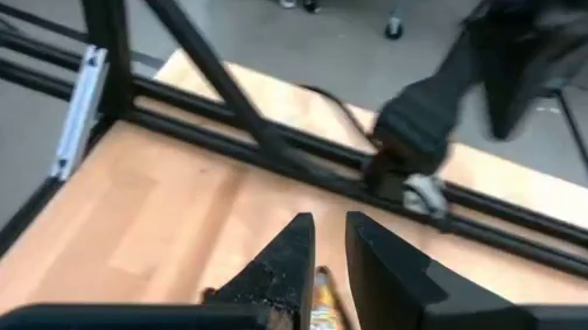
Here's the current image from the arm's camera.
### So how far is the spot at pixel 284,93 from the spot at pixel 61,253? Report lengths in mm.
374

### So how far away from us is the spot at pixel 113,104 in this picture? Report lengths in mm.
464

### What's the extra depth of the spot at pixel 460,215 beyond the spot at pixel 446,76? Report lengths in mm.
118

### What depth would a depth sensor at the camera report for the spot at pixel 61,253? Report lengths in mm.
371

